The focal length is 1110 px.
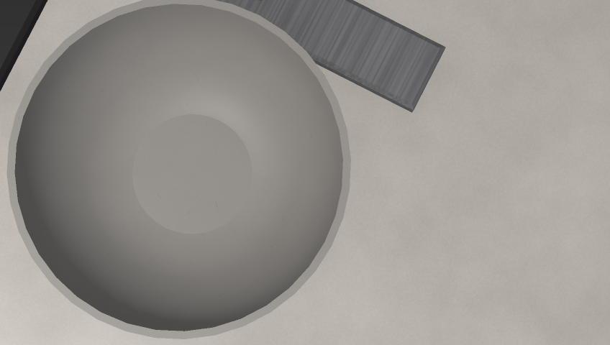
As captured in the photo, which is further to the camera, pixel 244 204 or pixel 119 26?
pixel 244 204

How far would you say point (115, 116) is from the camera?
0.464 metres

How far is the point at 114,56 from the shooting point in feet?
1.468

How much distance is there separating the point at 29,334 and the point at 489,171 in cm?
20.7

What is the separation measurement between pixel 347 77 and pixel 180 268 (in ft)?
0.348

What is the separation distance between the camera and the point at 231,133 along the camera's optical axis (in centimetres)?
46.9

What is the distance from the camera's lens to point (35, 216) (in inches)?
16.93

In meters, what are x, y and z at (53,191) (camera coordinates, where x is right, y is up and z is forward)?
(-0.101, -0.008, 0.445)

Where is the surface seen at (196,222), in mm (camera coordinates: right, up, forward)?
(-46, -21, 467)

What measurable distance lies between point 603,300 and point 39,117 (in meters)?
0.244

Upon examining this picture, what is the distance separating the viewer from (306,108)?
0.446 meters

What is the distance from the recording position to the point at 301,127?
0.453 metres

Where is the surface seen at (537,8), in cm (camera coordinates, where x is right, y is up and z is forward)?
(10.0, 7.0, 47.6)

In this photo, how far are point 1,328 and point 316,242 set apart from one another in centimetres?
14.3

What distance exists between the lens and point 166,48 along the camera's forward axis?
0.454 meters

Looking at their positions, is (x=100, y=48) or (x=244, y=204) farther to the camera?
(x=244, y=204)

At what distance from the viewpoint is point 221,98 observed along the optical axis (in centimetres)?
46.8

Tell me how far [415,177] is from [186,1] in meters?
0.124

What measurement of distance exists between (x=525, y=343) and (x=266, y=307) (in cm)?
12.1

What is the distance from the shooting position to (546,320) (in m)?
0.468
